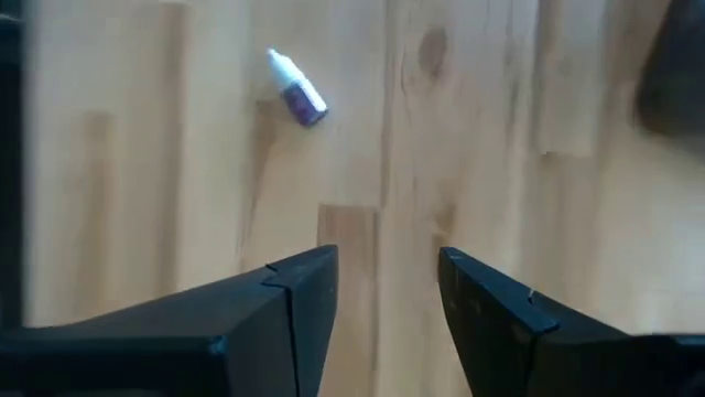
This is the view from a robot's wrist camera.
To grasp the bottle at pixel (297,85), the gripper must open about 1.9 cm.
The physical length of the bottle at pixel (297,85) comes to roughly 5.2 cm.
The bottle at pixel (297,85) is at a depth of 22.4 cm.
